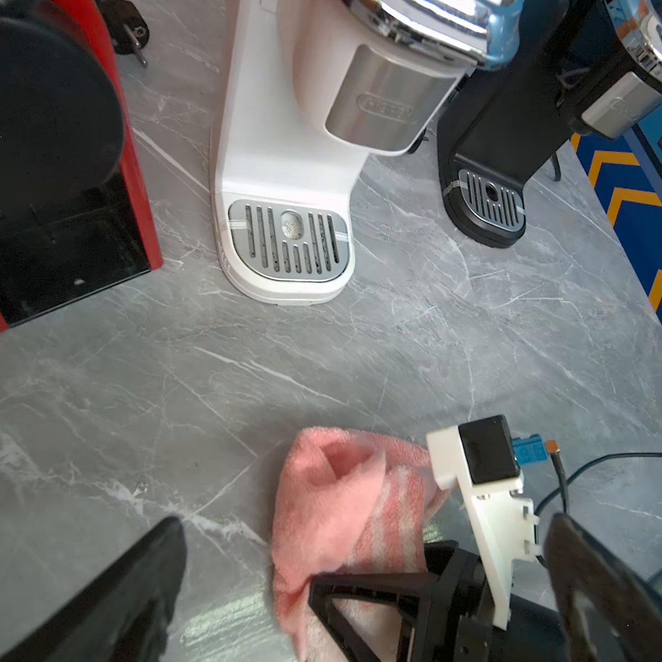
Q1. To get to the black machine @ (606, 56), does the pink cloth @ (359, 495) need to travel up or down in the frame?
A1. up

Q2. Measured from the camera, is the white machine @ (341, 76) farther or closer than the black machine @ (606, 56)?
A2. closer

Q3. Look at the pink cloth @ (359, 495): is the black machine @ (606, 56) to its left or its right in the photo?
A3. right

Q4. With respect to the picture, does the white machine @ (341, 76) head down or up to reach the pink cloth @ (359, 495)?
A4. down

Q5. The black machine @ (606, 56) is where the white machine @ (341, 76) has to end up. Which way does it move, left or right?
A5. right

